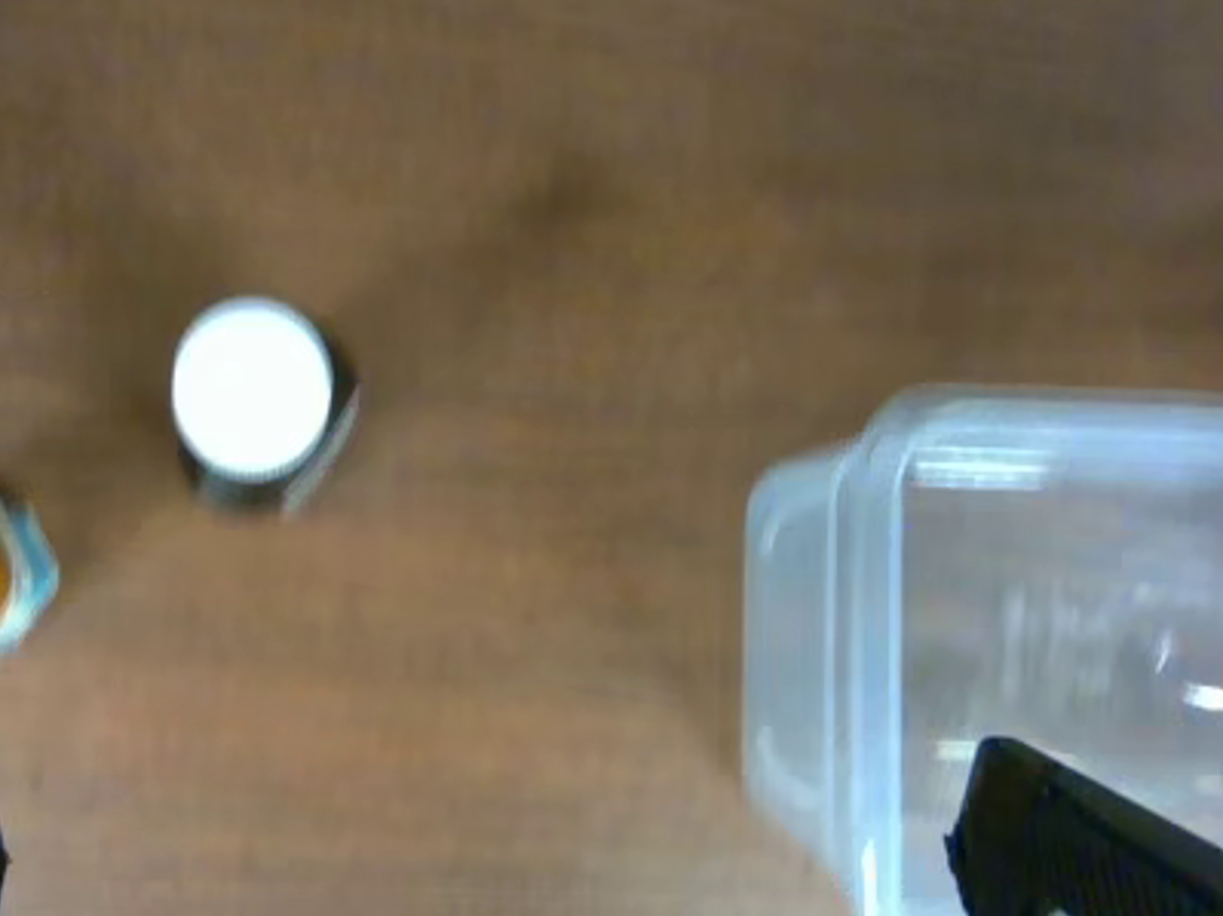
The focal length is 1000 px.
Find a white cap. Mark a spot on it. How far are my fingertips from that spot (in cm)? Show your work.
Where the fingertips would meet: pixel (476, 798), depth ≈ 9.5 cm
White cap: pixel (249, 369), depth ≈ 19.2 cm
Forward = object depth - fingertip depth = 19.2 - 9.5 = 9.7 cm
Right of the fingertips ≈ -4.5 cm
Down from the fingertips ≈ -4.9 cm
Distance = sqrt(forward^2 + right^2 + down^2) = sqrt(9.7^2 + (-4.5)^2 + (-4.9)^2) = 11.8 cm
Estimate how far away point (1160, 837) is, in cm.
7.2
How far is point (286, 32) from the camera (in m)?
0.312
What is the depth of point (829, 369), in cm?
32.7
